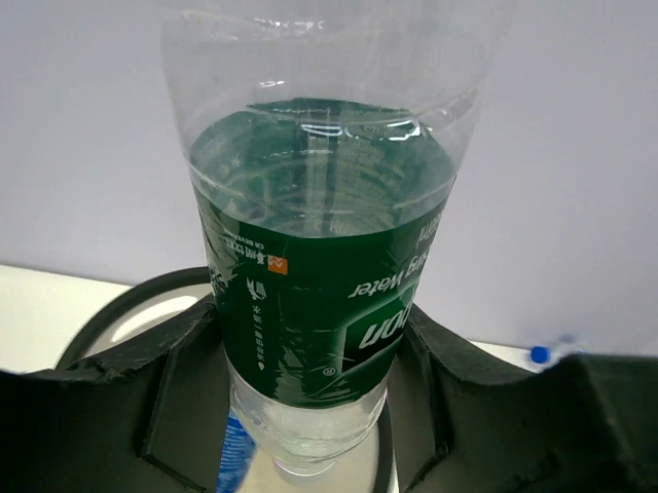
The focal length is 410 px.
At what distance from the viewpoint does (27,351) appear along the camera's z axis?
0.42 m

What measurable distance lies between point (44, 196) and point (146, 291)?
261 millimetres

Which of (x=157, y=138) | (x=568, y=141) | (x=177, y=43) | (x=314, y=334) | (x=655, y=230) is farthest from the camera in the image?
(x=655, y=230)

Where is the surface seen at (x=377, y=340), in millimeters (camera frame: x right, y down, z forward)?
(13, 24, 108)

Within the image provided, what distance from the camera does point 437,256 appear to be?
1.774 ft

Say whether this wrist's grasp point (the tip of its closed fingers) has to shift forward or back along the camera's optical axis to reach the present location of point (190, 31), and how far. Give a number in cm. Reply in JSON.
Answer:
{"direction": "forward", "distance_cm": 15.4}

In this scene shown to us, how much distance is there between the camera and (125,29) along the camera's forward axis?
1.024 feet

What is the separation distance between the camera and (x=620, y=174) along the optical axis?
46.6cm

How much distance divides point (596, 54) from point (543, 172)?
0.13 meters

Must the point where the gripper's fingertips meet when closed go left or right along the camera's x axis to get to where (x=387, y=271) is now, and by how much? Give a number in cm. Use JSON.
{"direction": "right", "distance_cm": 1.9}

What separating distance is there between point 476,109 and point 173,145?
0.964 ft

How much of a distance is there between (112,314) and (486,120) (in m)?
0.37

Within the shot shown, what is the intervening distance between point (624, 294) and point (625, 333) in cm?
14.6

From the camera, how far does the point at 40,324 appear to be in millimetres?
447

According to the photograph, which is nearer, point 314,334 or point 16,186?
point 314,334

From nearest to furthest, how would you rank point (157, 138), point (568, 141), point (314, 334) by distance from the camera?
1. point (314, 334)
2. point (157, 138)
3. point (568, 141)

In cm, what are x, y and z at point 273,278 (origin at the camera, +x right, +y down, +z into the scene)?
(-1.2, 0.6, 9.1)

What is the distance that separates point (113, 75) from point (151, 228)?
0.574ft

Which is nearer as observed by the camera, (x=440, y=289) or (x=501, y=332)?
(x=440, y=289)

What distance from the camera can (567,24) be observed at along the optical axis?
0.34m

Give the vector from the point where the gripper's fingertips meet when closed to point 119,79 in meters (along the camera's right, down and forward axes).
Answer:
(-0.171, -0.161, 0.190)

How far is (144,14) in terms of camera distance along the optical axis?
0.31 metres

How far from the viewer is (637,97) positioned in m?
0.40

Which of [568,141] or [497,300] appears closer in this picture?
[568,141]

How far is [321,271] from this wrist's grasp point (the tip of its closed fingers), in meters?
0.06

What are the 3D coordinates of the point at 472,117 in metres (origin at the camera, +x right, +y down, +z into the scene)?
(0.138, -0.128, 0.388)

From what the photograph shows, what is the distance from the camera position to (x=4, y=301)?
448 millimetres
